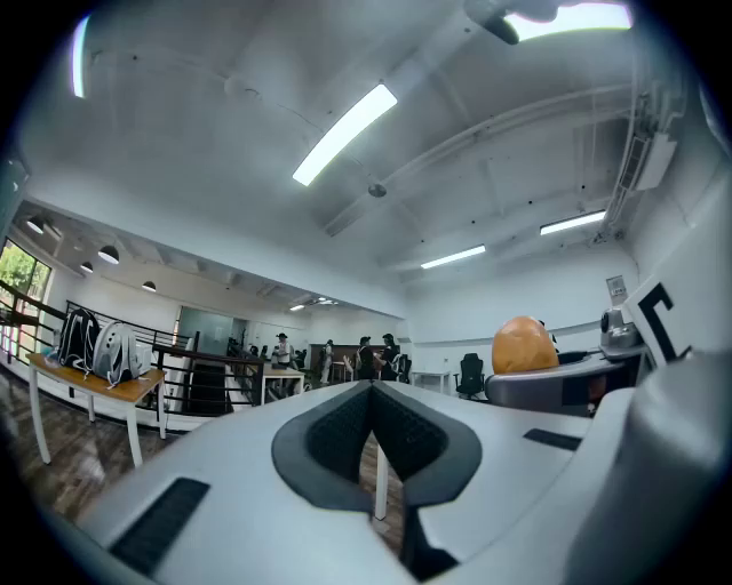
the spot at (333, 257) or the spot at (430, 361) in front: The spot at (333, 257)
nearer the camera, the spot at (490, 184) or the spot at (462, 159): The spot at (462, 159)
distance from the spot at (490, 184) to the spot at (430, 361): 4.6 meters
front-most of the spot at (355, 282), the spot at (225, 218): The spot at (225, 218)
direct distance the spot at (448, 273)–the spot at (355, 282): 2.8 meters
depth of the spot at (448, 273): 4.9 meters
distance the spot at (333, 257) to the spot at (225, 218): 2.2 meters
